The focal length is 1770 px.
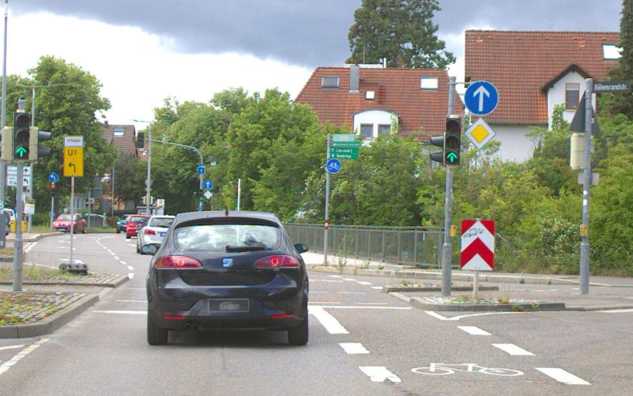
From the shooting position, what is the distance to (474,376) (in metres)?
15.7

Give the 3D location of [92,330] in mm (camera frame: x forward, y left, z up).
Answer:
(21127, 2683, -1575)

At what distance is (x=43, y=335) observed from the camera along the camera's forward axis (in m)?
20.0

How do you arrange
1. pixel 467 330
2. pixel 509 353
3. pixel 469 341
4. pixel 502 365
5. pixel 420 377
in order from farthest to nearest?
pixel 467 330, pixel 469 341, pixel 509 353, pixel 502 365, pixel 420 377

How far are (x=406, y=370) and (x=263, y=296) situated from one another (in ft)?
7.30

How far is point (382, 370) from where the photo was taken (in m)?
16.2

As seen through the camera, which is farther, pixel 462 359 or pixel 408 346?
pixel 408 346

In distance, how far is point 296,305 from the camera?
17.9 meters

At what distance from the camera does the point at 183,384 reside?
1487 cm

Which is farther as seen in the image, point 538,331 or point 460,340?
point 538,331

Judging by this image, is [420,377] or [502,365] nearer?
[420,377]

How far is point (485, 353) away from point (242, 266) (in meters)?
2.67

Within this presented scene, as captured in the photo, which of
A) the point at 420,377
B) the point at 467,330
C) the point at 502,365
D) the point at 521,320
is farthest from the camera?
the point at 521,320

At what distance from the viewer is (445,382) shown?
15049 millimetres

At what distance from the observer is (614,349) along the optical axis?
63.7 ft

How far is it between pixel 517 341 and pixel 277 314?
3420mm

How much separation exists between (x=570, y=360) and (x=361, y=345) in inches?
98.5

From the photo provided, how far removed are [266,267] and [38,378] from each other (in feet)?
11.2

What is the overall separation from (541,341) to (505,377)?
4516 mm

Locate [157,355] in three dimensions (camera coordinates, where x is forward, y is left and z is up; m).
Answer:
(17.86, 1.61, -1.58)

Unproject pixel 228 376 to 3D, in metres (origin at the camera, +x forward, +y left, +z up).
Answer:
(15.23, 0.76, -1.53)

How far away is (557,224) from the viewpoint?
43176 millimetres

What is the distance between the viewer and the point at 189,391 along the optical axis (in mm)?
14294
